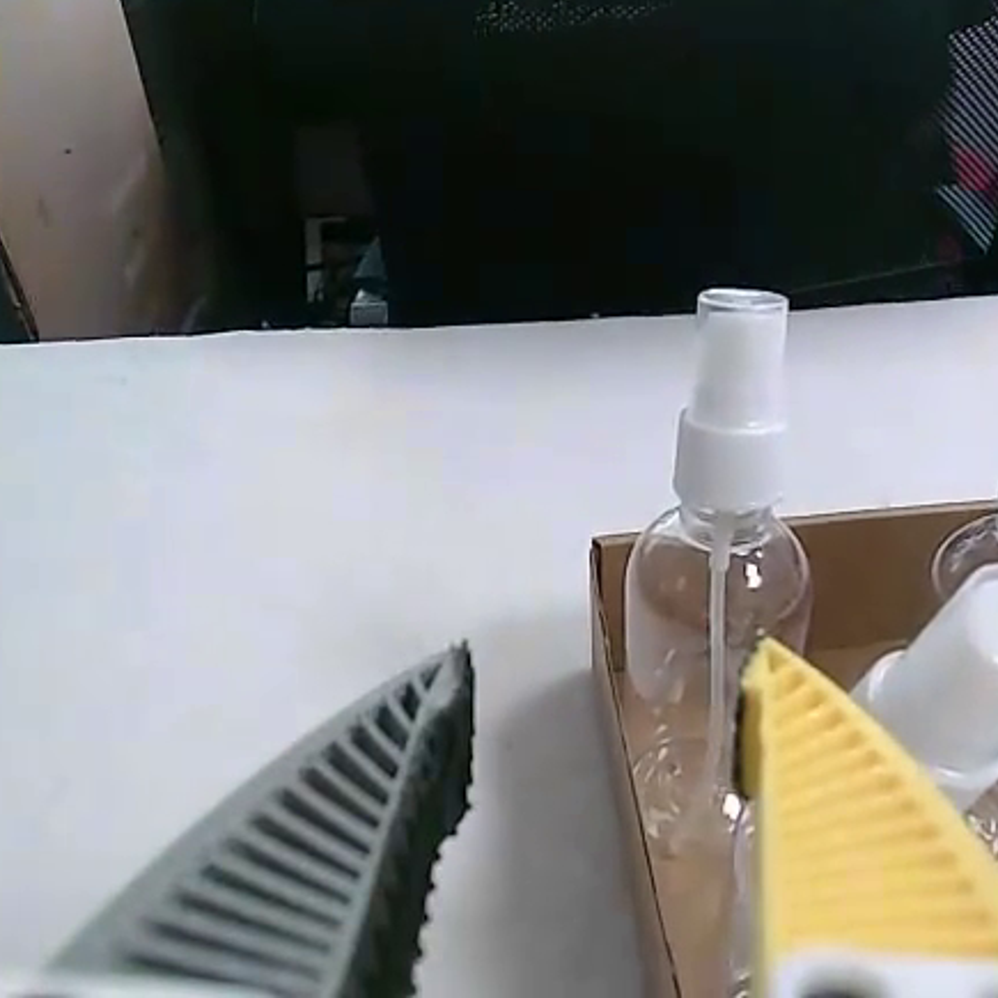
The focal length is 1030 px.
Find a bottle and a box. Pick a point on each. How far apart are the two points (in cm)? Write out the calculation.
Bottle: pixel (719, 574), depth ≈ 23.0 cm
Box: pixel (870, 556), depth ≈ 31.5 cm
Gap across the image ≈ 6.0 cm
Depth gap = 31.5 - 23.0 = 8.5 cm
Total distance = √(gap across the image² + depth gap²) = √(6.0² + 8.5²) = 10.4 cm
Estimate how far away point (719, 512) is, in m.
0.223
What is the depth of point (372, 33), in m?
0.559
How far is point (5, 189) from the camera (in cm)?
110.0
